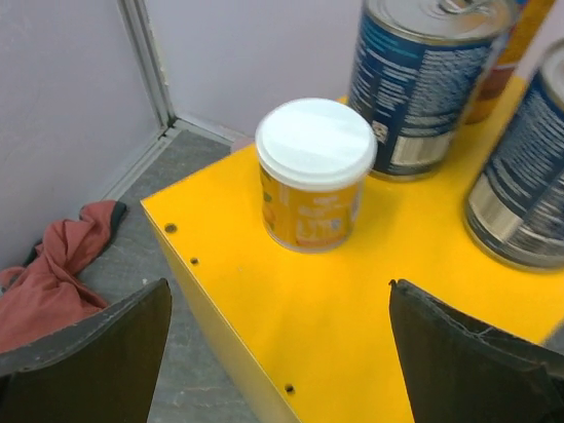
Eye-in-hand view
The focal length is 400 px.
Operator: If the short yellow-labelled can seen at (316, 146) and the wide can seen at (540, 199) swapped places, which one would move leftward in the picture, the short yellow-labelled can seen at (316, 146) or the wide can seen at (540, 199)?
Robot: the wide can
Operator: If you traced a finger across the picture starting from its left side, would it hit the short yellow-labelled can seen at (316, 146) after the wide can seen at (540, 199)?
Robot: no
